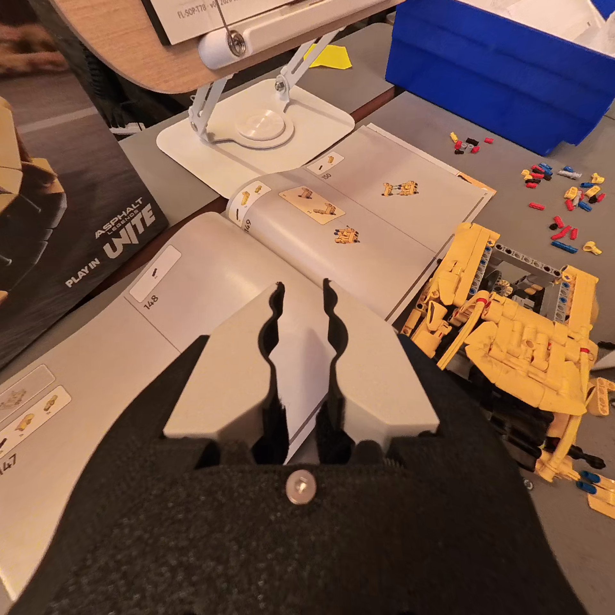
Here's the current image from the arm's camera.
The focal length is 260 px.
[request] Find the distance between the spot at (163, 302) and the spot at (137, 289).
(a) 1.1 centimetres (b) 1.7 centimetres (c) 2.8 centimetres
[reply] (c)
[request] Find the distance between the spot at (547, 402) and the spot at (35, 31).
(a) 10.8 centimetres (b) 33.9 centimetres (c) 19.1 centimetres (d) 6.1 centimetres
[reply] (b)
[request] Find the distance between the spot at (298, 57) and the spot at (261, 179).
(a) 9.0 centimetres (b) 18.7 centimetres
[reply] (b)
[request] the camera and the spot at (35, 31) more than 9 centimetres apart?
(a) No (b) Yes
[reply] (b)
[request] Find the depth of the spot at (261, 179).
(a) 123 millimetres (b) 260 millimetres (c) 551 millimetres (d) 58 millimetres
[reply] (b)
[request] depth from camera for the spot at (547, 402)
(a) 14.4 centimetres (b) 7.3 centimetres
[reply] (a)
